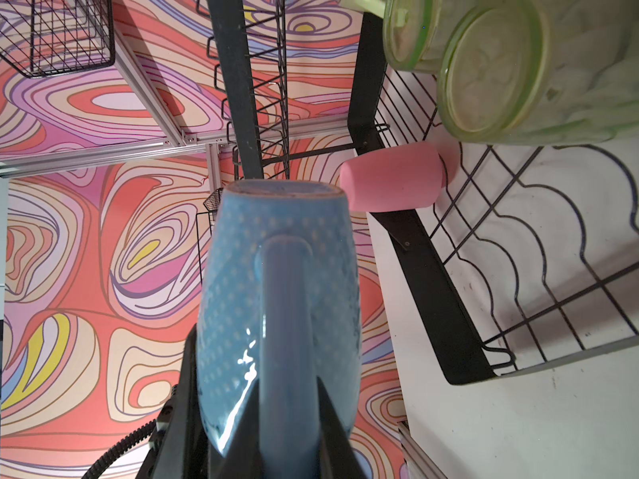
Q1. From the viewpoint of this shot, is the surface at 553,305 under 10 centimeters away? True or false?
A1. false

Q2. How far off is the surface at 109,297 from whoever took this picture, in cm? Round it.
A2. 62 centimeters

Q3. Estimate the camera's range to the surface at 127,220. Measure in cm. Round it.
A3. 66 centimeters

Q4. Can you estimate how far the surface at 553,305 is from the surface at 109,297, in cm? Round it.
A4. 82 centimeters

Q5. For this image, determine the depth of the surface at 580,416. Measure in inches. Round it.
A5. 10 inches

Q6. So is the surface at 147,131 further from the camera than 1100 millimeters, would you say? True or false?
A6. false

